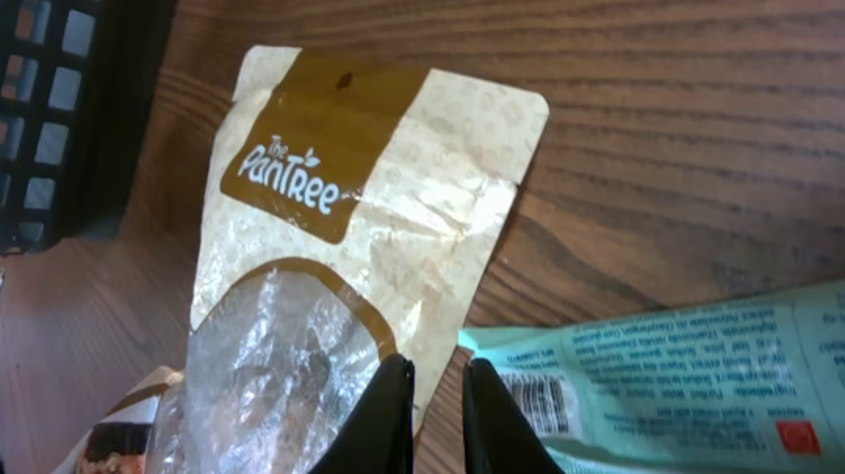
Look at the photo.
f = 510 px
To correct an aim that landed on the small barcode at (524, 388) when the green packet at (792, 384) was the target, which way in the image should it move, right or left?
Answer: Right.
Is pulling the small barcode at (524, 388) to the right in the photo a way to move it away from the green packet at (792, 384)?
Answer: No.
